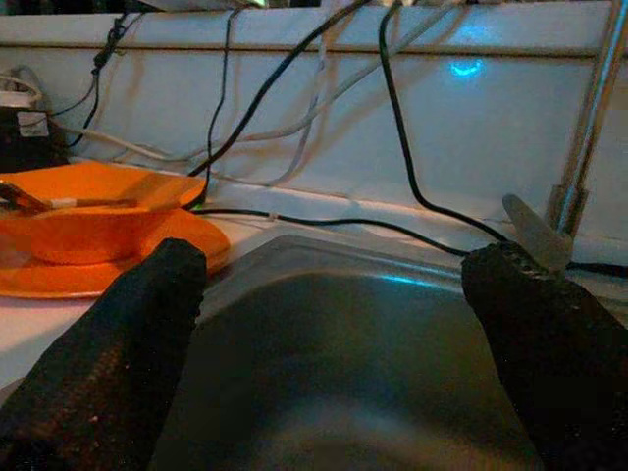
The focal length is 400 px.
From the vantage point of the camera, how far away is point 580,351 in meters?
0.065

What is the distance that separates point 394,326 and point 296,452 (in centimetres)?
14.5

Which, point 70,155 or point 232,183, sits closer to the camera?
point 232,183

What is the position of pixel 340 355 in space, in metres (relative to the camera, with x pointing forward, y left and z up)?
(0.369, -0.022, -0.119)

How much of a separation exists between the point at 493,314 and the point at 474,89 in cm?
33.7

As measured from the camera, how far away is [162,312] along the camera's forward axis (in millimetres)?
73

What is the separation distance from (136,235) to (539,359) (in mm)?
304

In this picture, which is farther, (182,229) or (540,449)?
(182,229)

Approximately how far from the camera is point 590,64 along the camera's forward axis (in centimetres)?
33.0

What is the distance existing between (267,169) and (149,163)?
0.582ft

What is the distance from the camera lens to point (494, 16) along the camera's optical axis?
339 mm

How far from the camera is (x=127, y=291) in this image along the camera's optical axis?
7.1cm

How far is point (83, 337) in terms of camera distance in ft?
0.200

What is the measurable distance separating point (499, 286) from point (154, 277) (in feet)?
0.234

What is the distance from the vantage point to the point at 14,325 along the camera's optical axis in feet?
0.775

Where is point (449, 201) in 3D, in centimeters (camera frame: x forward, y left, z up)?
(41.3, -14.0, 2.8)

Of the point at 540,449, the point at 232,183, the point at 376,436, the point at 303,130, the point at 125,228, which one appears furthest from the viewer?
the point at 232,183

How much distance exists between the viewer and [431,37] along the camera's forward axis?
361mm

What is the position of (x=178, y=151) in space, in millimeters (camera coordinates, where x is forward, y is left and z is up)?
(518, 181, 101)

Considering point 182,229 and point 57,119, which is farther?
point 57,119

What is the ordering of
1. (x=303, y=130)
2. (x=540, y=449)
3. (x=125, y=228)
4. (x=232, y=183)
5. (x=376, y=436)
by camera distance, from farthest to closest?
(x=232, y=183), (x=303, y=130), (x=376, y=436), (x=125, y=228), (x=540, y=449)

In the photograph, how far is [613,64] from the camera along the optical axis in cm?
29.7

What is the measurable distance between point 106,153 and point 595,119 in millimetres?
587
